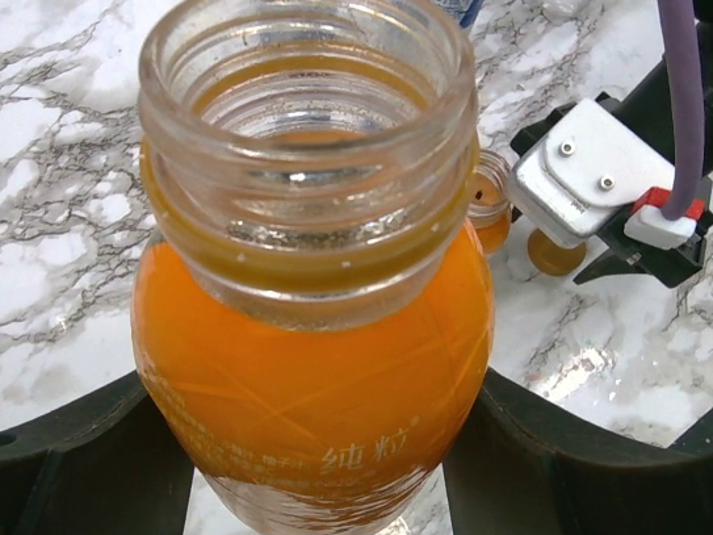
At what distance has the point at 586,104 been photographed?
0.207m

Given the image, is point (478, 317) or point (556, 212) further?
point (556, 212)

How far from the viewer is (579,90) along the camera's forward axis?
42.8cm

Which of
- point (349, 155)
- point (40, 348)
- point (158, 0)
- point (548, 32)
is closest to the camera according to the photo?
point (349, 155)

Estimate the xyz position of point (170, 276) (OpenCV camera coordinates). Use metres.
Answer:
(-0.026, 0.001, 0.070)

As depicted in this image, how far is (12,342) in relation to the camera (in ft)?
1.089

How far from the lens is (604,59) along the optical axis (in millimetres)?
439

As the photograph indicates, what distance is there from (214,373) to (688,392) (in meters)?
0.400

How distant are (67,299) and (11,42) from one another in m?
0.214

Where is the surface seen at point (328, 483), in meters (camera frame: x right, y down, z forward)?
(-0.004, 0.032, 0.077)

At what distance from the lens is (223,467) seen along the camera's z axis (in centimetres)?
7.9

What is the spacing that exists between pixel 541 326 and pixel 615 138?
0.194 m

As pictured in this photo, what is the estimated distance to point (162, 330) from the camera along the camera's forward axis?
7.2 centimetres

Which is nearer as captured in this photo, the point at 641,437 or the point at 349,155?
the point at 349,155

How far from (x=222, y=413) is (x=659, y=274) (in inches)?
9.36

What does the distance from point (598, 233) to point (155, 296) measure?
18.3 cm

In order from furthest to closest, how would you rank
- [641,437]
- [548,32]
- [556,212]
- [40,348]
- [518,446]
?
[548,32] > [641,437] > [40,348] > [556,212] > [518,446]

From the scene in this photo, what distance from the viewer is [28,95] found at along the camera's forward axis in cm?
38.2

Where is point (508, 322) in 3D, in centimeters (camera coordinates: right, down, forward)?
(10.8, 3.9, 36.8)

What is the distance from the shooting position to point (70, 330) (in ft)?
1.108

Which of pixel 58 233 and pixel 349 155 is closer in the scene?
pixel 349 155

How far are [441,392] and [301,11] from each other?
55mm

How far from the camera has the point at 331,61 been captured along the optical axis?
2.79 inches
